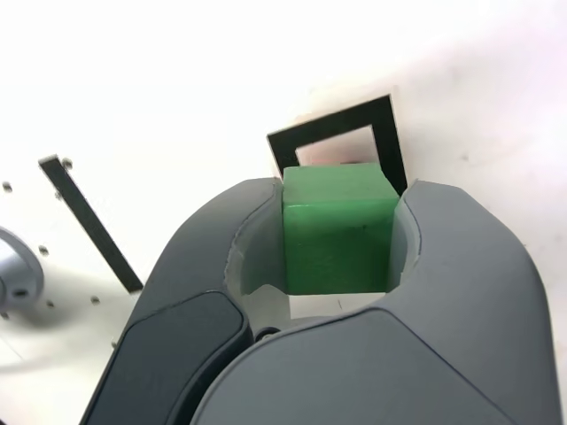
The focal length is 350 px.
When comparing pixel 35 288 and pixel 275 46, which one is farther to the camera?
pixel 35 288

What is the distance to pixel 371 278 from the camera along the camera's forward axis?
116 millimetres

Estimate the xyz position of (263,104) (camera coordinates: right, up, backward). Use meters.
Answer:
(-0.013, 0.082, -0.261)

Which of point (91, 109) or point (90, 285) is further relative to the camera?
point (90, 285)

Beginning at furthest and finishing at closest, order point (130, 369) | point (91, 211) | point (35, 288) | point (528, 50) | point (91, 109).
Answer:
point (35, 288) → point (91, 211) → point (91, 109) → point (528, 50) → point (130, 369)

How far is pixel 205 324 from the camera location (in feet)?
0.223

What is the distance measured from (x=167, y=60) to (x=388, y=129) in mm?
172

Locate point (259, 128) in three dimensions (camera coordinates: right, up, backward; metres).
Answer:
(-0.017, 0.066, -0.269)

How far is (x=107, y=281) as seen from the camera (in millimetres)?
344

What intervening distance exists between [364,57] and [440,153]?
0.097 m

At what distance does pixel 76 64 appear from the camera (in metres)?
0.251

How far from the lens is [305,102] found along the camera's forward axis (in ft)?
0.849

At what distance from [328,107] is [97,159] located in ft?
0.632

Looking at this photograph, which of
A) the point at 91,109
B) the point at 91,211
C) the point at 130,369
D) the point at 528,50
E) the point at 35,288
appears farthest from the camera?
the point at 35,288

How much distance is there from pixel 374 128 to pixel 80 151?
23.8cm

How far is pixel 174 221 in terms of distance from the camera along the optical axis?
0.310m

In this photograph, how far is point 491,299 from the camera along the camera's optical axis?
0.063m

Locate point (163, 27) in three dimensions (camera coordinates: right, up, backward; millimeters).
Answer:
(-81, 129, -238)

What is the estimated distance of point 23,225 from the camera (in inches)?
12.49

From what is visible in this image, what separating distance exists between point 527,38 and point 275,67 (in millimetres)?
174

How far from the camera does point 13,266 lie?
0.321 meters

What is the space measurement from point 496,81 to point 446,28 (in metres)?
0.054
